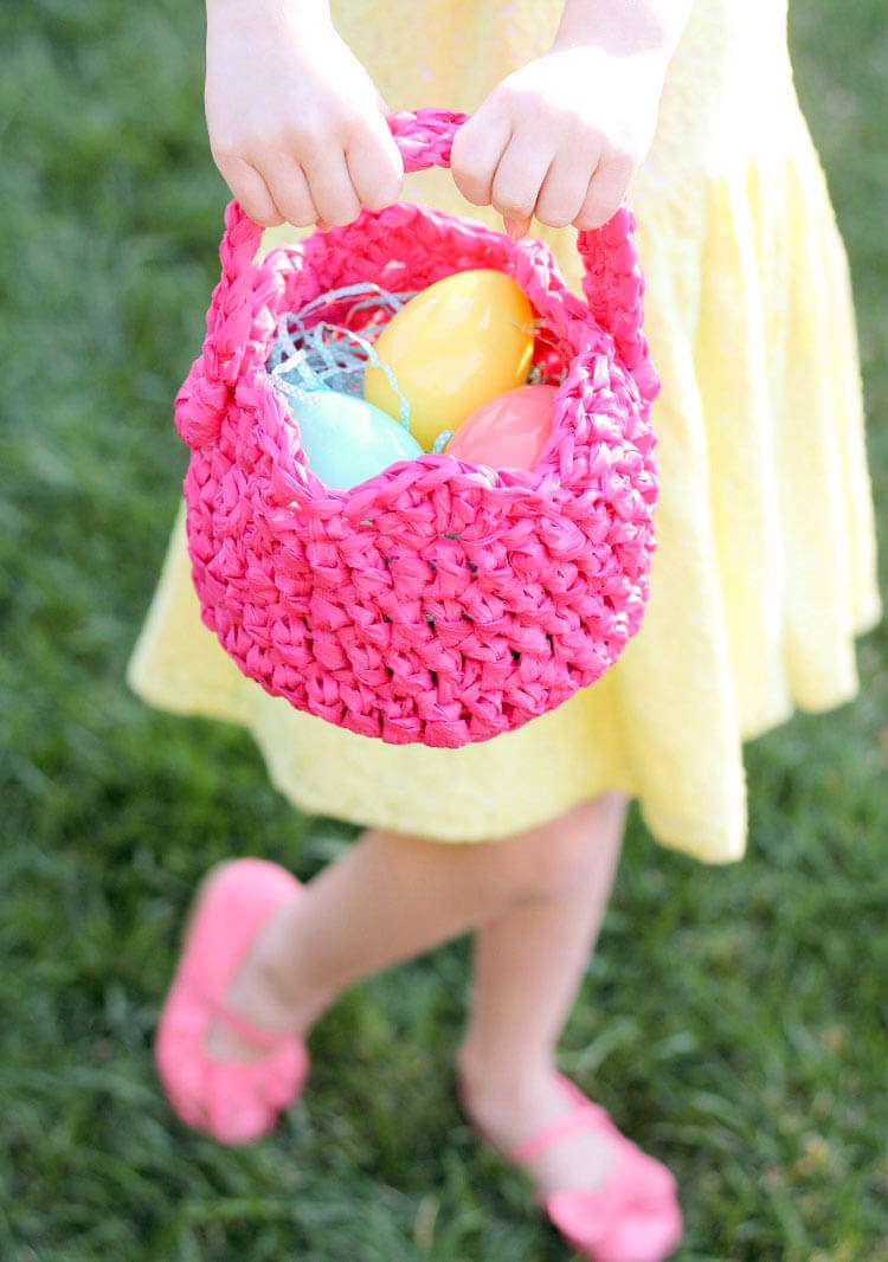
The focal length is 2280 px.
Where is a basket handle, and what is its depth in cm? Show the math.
Position in the image: (592, 245)
Endpoints: (232, 204), (641, 287)
Size in the image = sqrt((641 - 232)**2 + (287 - 204)**2) = 417 px
Actual size ~ 12.9 cm
Distance = focal length * actual size / size in the image = 2280 * 12.9 / 417 = 70.5 cm
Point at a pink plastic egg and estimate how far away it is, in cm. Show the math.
Position in the image: (506, 429)
Endpoints: (448, 455), (554, 403)
Size in the image = sqrt((554 - 448)**2 + (455 - 403)**2) = 118 px
Actual size ~ 3.7 cm
Distance = focal length * actual size / size in the image = 2280 * 3.7 / 118 = 71.5 cm
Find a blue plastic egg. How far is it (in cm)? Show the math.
Position in the image: (349, 438)
Endpoints: (293, 414), (411, 459)
Size in the image = sqrt((411 - 293)**2 + (459 - 414)**2) = 126 px
Actual size ~ 3.9 cm
Distance = focal length * actual size / size in the image = 2280 * 3.9 / 126 = 70.6 cm
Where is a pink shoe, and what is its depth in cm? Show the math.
Position in the image: (201, 1004)
Endpoints: (223, 1140), (232, 862)
Size in the image = sqrt((232 - 223)**2 + (1140 - 862)**2) = 278 px
Actual size ~ 12.8 cm
Distance = focal length * actual size / size in the image = 2280 * 12.8 / 278 = 105.0 cm
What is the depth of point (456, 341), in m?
0.729
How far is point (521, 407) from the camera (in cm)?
71.0
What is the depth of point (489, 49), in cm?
78.3
